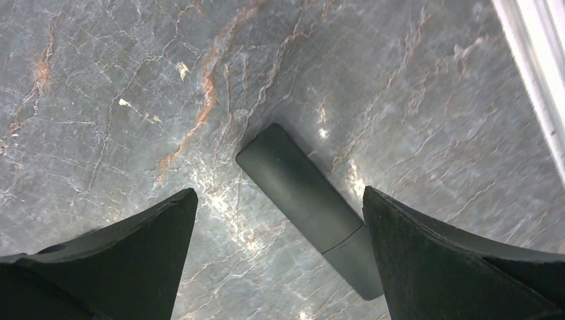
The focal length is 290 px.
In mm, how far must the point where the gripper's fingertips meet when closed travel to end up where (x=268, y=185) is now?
50

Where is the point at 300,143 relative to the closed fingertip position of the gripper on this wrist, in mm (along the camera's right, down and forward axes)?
(15, -29, 50)

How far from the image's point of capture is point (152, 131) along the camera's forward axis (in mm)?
201

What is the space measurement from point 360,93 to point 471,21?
7.9 centimetres

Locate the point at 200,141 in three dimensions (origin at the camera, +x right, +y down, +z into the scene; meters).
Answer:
(-0.057, -0.013, 0.202)

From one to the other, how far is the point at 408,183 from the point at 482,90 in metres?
0.077

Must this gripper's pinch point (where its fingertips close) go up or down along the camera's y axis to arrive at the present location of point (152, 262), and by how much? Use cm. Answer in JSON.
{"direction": "down", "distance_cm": 1.8}

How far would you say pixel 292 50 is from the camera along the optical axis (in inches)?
7.24

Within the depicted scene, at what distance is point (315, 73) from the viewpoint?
18.7 cm

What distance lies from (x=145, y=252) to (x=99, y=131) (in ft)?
0.476

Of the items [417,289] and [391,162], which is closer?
[417,289]

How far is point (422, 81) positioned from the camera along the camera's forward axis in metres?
0.187

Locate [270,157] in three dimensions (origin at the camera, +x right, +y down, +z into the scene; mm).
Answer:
(-7, -2, 191)

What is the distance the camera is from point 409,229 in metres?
0.095

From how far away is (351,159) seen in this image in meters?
0.202

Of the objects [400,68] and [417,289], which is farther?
[400,68]

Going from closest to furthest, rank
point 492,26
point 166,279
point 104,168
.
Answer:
1. point 166,279
2. point 492,26
3. point 104,168

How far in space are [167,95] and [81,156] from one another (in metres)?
0.081

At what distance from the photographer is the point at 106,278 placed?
0.074 meters

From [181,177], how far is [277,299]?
0.126 metres

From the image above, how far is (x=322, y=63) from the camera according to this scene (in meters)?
0.186

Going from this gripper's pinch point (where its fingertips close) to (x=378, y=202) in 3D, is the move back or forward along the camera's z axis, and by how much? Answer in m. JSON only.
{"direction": "back", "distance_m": 0.024}

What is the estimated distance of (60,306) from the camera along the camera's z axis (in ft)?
0.197

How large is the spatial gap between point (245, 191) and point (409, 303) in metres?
0.136

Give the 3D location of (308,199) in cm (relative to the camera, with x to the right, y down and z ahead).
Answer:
(1.9, 2.7, 19.9)

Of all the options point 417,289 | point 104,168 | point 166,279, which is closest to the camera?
point 417,289
